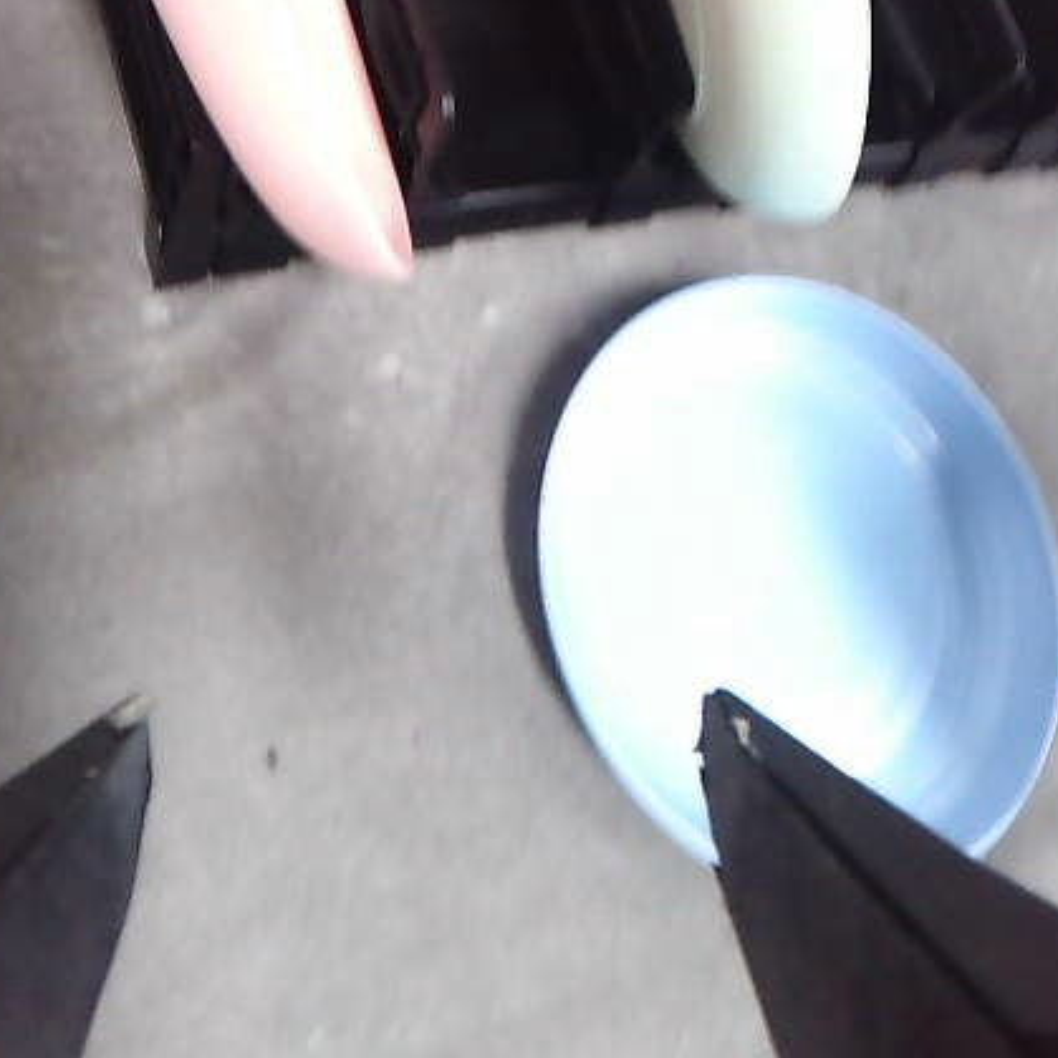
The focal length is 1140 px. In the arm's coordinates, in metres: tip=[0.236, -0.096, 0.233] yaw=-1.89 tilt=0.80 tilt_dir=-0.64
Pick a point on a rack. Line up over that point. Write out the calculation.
Rack: pixel (486, 26)
Going straight down, the gripper lands at: (191, 854)
Error right in the picture ≈ 0.079 m
Error up in the picture ≈ 0.280 m
Picture right, in the arm's axes = (cos(yaw), sin(yaw)) = (cos(-1.89), sin(-1.89)) = (-0.314, -0.949)
Picture up, in the arm's axes = (-sin(yaw), cos(yaw)) = (0.949, -0.314)
Move = error right × picture right + error up × picture up = 0.079 × (-0.314, -0.949) + 0.280 × (0.949, -0.314) = (0.241, -0.163) m
Target = tip + move = (0.236, -0.096) + (0.241, -0.163) = (0.477, -0.259) m
Length of the move = √(0.241² + (-0.163)²) = 0.291 m
Lined up already (within 0.02 m)? 0.291 ≥ 0.02, so no
